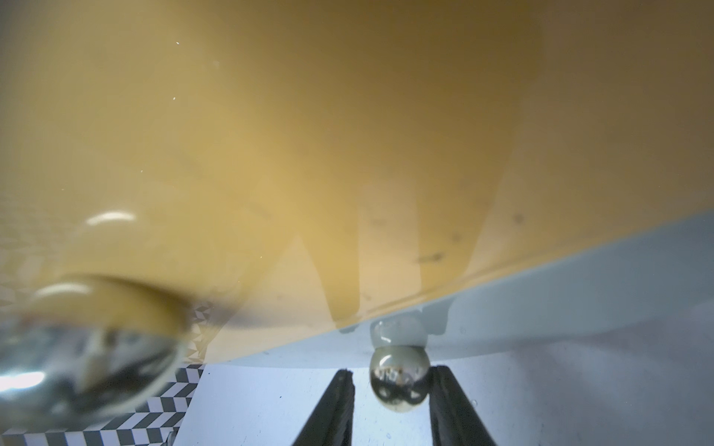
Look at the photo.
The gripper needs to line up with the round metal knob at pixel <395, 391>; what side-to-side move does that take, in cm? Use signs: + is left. -0.3
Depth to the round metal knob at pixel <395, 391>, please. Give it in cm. 8.0
